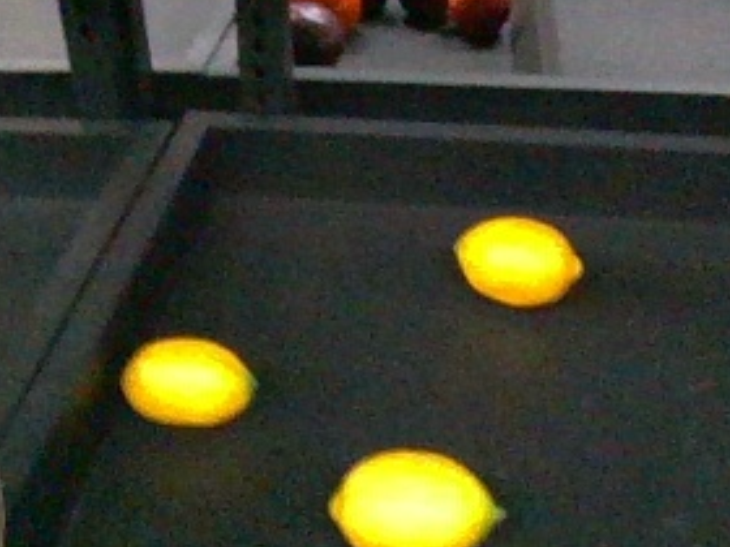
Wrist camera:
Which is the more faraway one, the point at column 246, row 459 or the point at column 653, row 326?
the point at column 653, row 326
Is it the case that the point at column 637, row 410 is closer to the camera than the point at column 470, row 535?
no
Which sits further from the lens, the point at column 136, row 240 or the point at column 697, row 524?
the point at column 136, row 240
